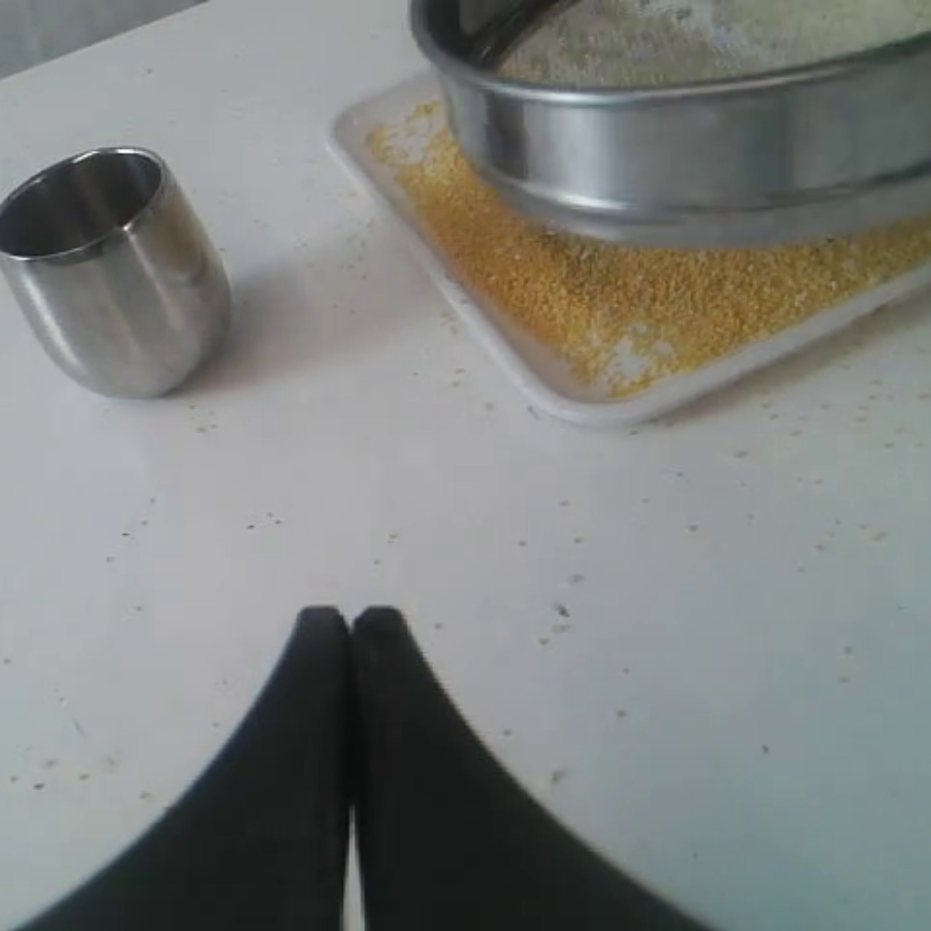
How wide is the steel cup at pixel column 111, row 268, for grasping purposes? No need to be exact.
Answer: 70 mm.
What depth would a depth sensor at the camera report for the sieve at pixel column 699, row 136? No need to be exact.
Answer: 239 mm.
